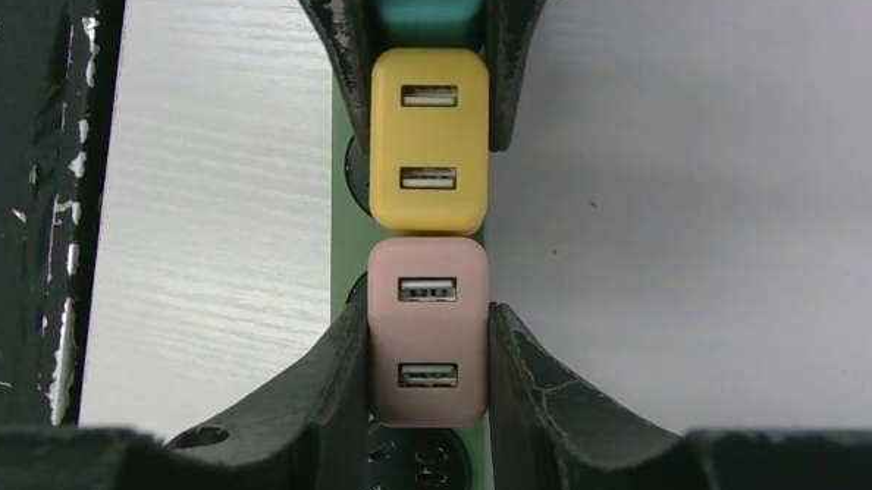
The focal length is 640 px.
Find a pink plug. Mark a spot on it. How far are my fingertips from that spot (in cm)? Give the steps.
Where the fingertips would meet: pixel (428, 314), depth ≈ 15.0 cm
Pink plug: pixel (430, 367), depth ≈ 13.2 cm
Ahead = object depth - fingertip depth = 13.2 - 15.0 = -1.8 cm
Right of the fingertips ≈ 0.1 cm
Down from the fingertips ≈ 0.9 cm
Total distance = √(ahead² + right² + down²) = √((-1.8)² + 0.1² + 0.9²) = 2.0 cm
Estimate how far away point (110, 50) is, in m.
0.225
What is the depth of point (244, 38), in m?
0.221
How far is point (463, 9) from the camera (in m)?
0.132
